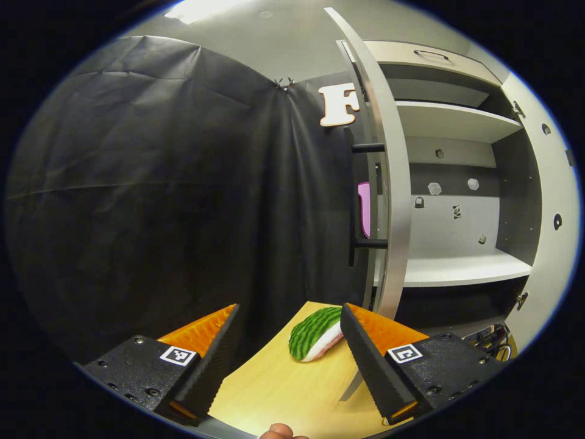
The 3D distance between point (182, 185) and point (161, 96) comes to 30.8 cm.
The depth of point (360, 327) is 9.8 cm.
The estimated depth of point (161, 96) from the camera is 33.3 cm.
